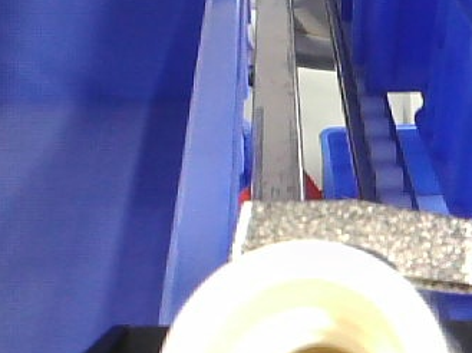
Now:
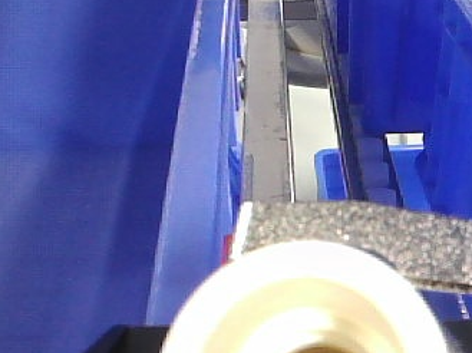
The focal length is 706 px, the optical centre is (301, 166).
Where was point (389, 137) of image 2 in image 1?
[390, 96]
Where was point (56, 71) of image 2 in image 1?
[80, 25]
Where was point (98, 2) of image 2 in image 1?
out of view
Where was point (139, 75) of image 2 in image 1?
[157, 30]
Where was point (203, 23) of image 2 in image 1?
out of view
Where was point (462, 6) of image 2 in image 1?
out of view
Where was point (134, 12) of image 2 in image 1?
out of view
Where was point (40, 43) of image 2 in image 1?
out of view
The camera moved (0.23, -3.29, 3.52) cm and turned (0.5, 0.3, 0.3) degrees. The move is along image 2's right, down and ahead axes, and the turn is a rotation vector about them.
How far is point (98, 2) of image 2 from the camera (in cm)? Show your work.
Same point in image 1: out of view, so can't triangulate
Depth: about 46.5 cm
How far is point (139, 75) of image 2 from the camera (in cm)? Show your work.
Same point in image 1: (157, 30)
Lens distortion: small
Corrected for the turn = (157, 30) rotated by (-0.5, -0.3, -0.3) degrees = (153, 37)
Parallax in y = 37 - 75 = -38 px
Pixels from centre = 37 - 166 = -129 px
Depth = (focal length * move down - pixels from centre * move ahead) / parallax = (706 * (-3.29) - (-129) * 3.52) / (-38) = (-2322.74 - (-454.08)) / (-38) = -1868.66 / (-38) = 49.2 cm
